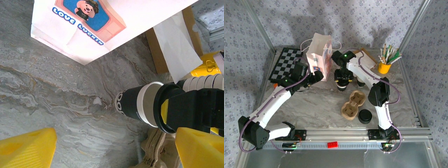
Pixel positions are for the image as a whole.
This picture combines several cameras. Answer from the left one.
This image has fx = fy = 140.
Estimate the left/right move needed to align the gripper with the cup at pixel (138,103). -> 4.4cm right.
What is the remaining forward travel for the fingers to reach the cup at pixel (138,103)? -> About 14.7cm.
